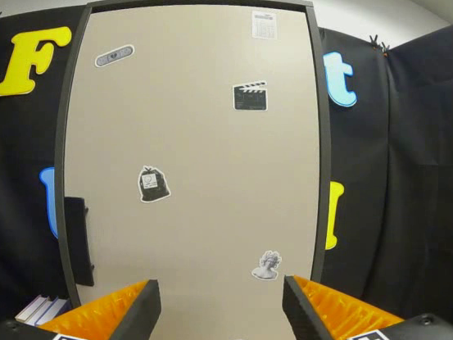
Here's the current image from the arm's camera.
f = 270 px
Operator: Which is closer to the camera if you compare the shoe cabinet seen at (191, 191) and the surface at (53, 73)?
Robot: the shoe cabinet seen at (191, 191)
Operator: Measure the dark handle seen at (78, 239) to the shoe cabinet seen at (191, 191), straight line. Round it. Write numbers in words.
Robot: seventeen centimetres
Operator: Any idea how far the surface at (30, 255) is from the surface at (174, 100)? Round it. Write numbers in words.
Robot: seventy-five centimetres
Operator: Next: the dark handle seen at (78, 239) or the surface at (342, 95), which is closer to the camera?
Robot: the dark handle seen at (78, 239)
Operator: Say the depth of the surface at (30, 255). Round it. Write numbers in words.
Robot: sixty-three centimetres
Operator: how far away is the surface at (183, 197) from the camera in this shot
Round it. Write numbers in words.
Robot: thirty-three centimetres
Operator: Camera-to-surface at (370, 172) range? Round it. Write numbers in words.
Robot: eighty-two centimetres
